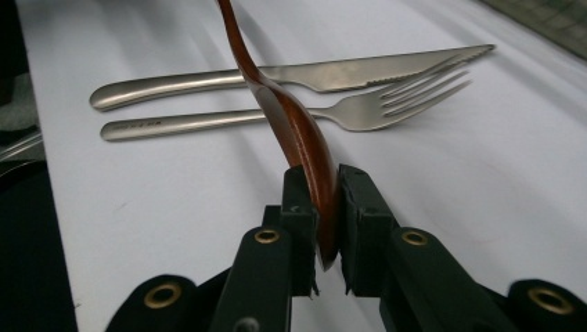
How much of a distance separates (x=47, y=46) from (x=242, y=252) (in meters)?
0.261

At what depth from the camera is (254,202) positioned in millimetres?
141

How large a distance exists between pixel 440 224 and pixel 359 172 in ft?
0.180

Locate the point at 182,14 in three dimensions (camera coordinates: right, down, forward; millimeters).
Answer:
(-82, -112, 221)

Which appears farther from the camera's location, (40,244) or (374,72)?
(40,244)

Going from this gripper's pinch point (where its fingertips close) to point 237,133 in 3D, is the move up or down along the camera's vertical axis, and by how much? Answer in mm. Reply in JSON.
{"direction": "up", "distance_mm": 24}

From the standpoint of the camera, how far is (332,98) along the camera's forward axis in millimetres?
162

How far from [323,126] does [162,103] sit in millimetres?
97

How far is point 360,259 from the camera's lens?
0.072 meters

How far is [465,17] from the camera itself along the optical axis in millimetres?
178

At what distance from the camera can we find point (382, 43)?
178 mm

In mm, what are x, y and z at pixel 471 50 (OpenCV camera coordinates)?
(96, -62, 161)

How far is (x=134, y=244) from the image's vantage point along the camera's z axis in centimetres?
13.9

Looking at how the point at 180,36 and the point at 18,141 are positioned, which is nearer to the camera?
the point at 180,36

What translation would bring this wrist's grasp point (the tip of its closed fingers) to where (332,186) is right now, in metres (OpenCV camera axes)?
(0.002, -0.001, -0.027)

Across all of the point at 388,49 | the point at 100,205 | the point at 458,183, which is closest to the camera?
the point at 458,183

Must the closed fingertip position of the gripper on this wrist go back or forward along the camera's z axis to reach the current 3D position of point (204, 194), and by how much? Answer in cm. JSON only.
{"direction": "forward", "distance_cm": 3.4}

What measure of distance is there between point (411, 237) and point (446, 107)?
107 mm

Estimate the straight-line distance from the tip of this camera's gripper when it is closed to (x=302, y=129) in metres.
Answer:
0.029

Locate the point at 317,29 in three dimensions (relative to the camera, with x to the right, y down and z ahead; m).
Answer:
(0.016, -0.087, 0.192)

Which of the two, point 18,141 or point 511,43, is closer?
point 511,43

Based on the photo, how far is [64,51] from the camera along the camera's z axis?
0.717 ft

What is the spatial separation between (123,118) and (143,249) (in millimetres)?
84

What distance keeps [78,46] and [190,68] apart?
0.100 meters

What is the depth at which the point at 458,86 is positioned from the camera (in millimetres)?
152

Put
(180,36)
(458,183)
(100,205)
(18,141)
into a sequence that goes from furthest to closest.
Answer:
(18,141), (180,36), (100,205), (458,183)

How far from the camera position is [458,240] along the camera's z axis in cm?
12.0
